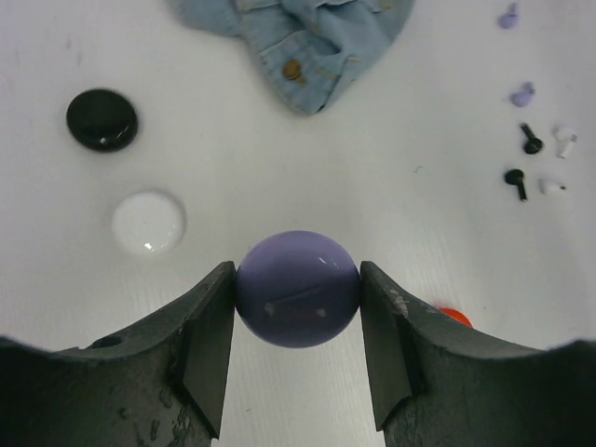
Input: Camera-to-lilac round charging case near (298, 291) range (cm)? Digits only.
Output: 13
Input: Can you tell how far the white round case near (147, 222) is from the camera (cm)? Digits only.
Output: 26
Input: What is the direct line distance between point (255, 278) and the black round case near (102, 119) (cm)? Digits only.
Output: 21
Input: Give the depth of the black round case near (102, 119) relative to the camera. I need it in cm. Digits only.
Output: 27
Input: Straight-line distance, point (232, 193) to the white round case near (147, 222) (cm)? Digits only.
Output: 7
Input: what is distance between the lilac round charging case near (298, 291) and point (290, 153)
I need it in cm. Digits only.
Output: 20
